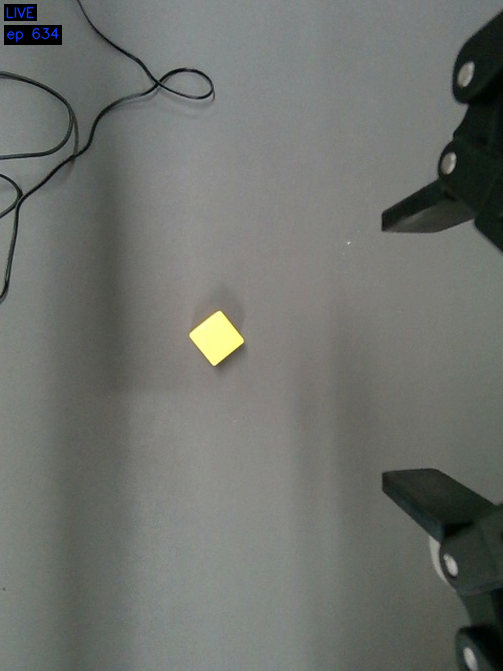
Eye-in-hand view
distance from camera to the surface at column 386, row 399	59.4 centimeters
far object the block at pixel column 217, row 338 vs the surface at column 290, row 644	The surface at column 290, row 644
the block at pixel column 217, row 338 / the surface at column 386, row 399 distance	27.1 centimeters
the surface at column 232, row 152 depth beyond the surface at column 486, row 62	46.1 centimeters
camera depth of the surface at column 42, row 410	52.6 centimeters
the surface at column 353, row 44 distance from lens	57.0 centimeters
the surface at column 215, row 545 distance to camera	56.5 centimeters
